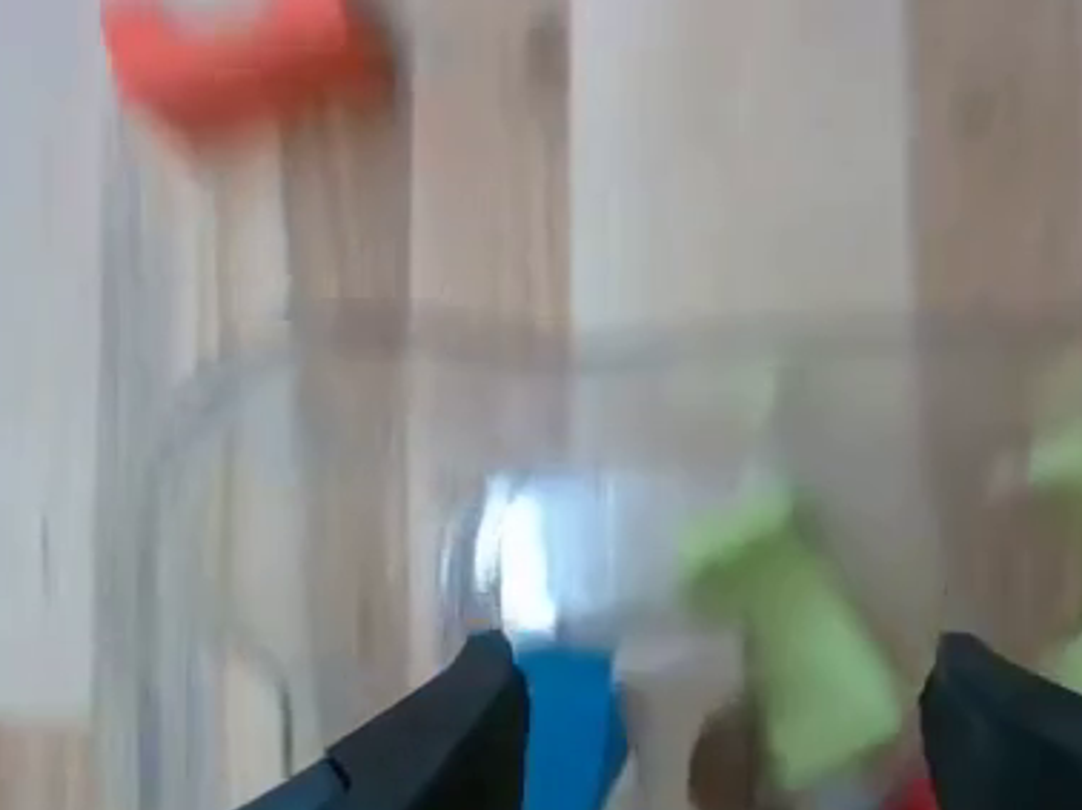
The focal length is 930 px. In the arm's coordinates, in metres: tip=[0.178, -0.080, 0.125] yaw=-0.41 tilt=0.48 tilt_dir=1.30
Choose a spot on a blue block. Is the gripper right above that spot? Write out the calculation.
Blue block: pixel (579, 734)
Where the gripper would land: (714, 668)
Error right in the image: about -0.025 m
Error up in the image: about -0.012 m
Image right, in the arm's axes = (cos(yaw), sin(yaw)) = (cos(-0.41), sin(-0.41)) = (0.917, -0.399)
Image up, in the arm's axes = (-sin(yaw), cos(yaw)) = (0.399, 0.917)
Move = error right * image right + error up * image up = -0.025 * (0.917, -0.399) + (-0.012) * (0.399, 0.917) = (-0.028, -0.001) m
Goal = tip + move = (0.178, -0.080) + (-0.028, -0.001) = (0.150, -0.081) m
Length of the move = sqrt((-0.028)^2 + (-0.001)^2) = 0.028 m
Lined up (within 0.02 m)? 0.028 >= 0.02, so no
